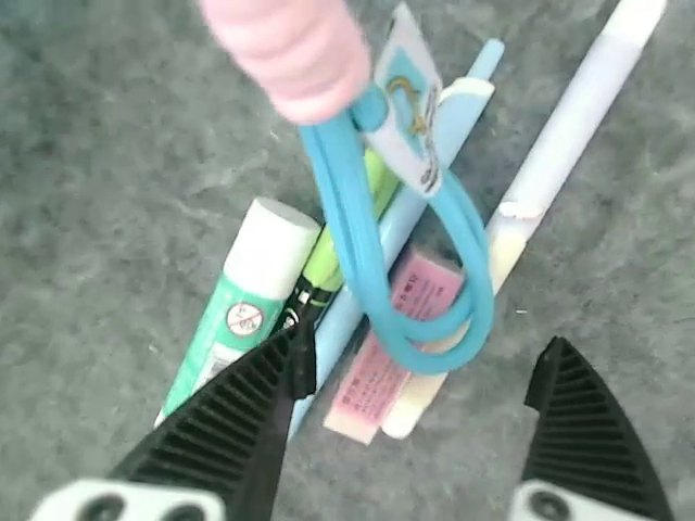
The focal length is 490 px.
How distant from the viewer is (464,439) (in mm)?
166

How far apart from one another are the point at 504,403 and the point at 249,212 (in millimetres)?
103

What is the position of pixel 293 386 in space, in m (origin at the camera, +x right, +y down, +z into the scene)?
(-0.016, 0.031, 0.121)

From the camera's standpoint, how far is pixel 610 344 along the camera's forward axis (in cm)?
15.8

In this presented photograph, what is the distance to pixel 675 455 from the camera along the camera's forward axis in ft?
0.552

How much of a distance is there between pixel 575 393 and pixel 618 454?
0.017 metres

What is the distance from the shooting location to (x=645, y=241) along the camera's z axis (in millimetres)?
150

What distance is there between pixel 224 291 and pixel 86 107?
0.065 meters

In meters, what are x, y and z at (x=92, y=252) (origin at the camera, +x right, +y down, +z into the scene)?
(-0.081, -0.003, 0.150)

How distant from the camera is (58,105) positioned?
0.456 ft

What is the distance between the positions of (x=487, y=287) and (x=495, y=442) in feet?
0.204

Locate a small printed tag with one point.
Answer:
[407,98]

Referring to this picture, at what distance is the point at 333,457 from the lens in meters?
0.168

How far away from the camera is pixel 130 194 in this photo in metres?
0.146

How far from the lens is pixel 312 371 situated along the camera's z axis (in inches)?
4.86
